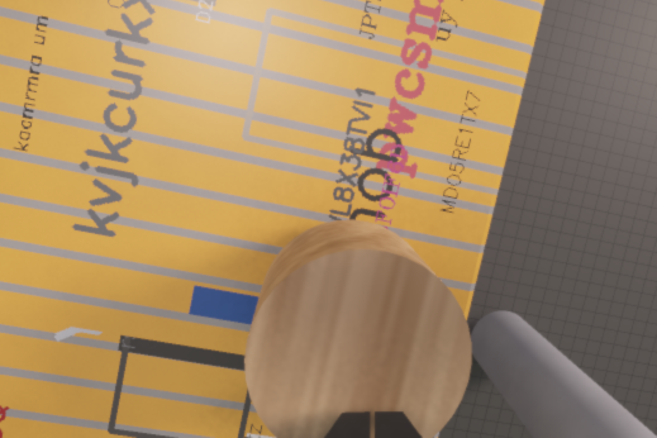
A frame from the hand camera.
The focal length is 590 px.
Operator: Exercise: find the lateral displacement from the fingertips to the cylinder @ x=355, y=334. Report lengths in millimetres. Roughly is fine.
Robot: Left by 4 mm.
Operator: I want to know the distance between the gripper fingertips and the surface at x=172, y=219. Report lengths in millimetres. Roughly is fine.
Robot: 84 mm.
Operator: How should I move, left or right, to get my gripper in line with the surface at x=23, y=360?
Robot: Left.
